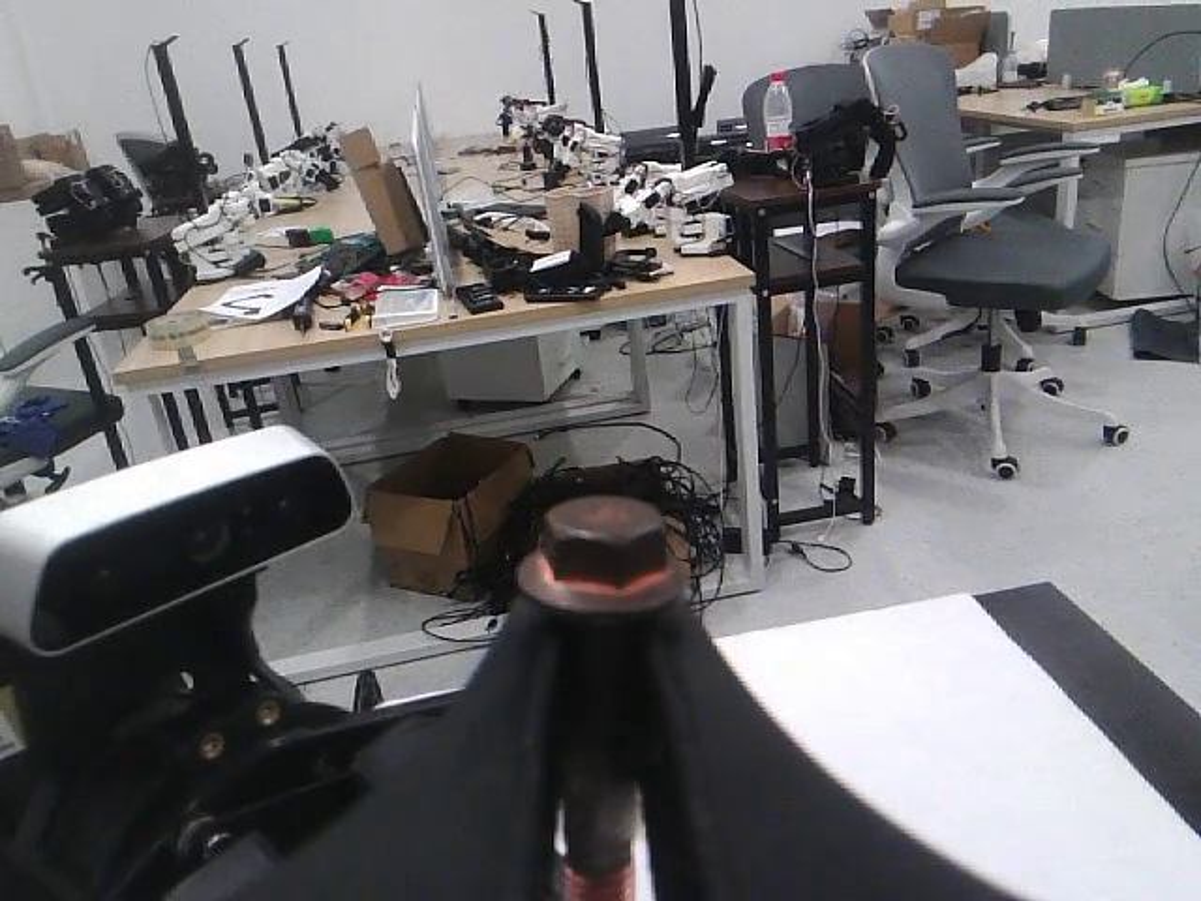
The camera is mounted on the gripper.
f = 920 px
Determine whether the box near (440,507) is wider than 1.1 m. No.
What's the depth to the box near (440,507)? 2.07 m.
